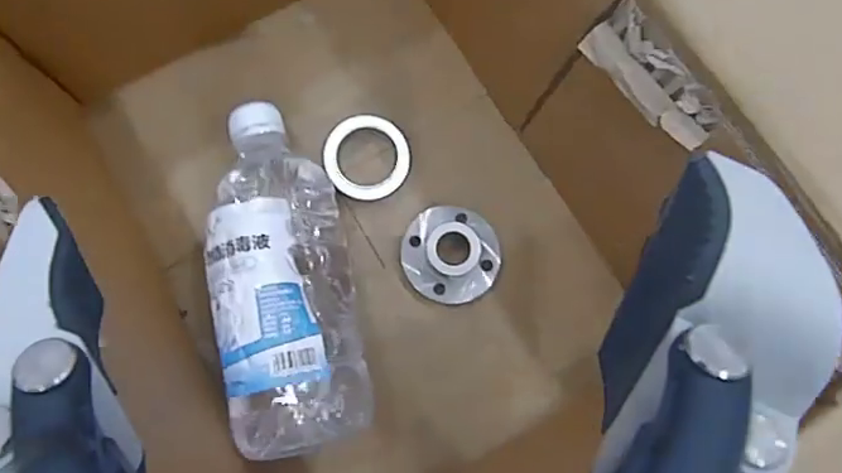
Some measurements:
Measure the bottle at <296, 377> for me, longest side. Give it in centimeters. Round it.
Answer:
17
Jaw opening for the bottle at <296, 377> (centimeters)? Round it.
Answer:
7
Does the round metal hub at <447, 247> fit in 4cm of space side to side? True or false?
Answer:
False
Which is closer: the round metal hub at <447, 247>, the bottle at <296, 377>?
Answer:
bottle
